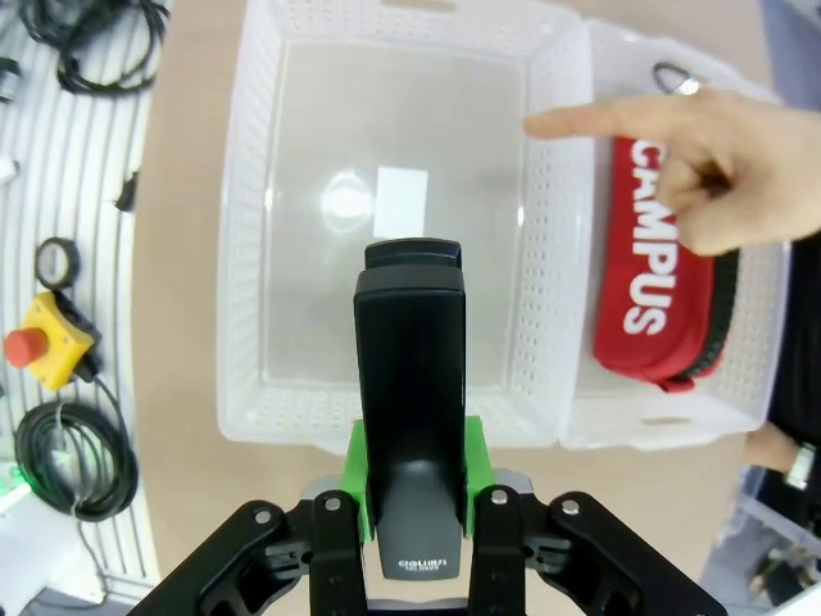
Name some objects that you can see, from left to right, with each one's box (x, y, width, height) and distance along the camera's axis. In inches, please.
black coiled cable: [15, 379, 124, 143], 17.0 in
black tape roll: [35, 237, 46, 54], 15.7 in
white plastic basket: [218, 0, 567, 452], 12.3 in
white plastic basket: [561, 21, 228, 428], 13.3 in
red pencil case: [594, 137, 145, 256], 11.5 in

